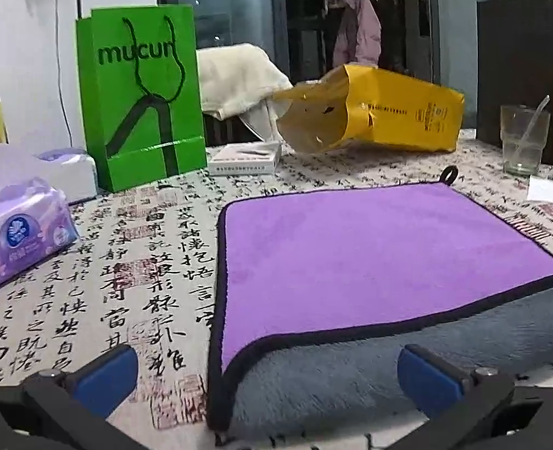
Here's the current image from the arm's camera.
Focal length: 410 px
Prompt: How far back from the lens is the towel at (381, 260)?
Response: Around 31.4 cm.

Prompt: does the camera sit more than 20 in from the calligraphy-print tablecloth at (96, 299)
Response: No

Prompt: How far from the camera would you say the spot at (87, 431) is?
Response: 6.5 cm or so.

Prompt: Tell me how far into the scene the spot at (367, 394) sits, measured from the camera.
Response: The camera is 17.2 cm from the spot at (367, 394).

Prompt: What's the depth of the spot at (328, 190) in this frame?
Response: That's 48.9 cm.

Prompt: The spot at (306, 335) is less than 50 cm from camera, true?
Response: Yes

